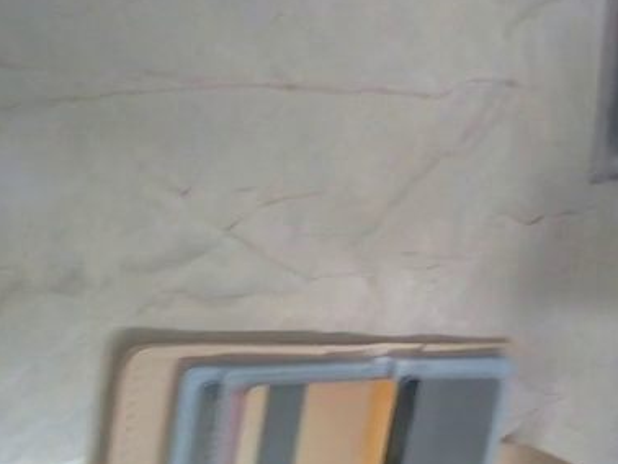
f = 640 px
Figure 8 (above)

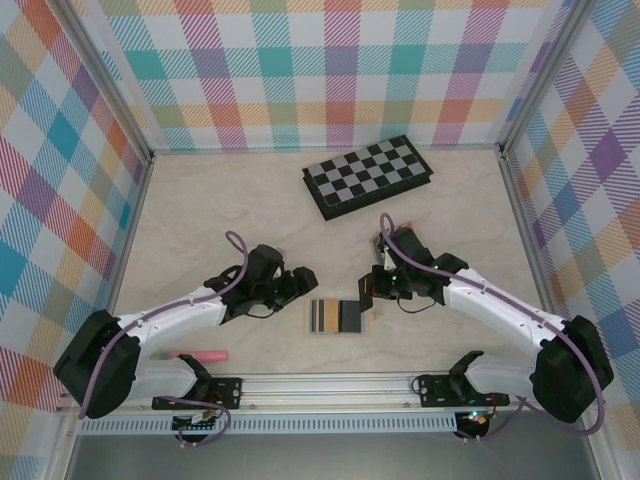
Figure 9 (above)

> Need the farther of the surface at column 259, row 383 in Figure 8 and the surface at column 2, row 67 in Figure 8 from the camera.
The surface at column 259, row 383 in Figure 8
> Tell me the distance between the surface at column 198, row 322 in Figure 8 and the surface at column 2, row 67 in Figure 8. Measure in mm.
68 mm
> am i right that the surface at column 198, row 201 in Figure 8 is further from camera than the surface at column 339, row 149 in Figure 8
No
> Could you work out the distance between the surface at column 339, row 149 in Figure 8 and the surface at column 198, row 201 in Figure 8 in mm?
45 mm
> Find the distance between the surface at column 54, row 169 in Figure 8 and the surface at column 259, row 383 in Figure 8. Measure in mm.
72 mm
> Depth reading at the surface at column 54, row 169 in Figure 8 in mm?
131 mm
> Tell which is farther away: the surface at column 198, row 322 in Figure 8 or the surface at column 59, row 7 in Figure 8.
The surface at column 198, row 322 in Figure 8
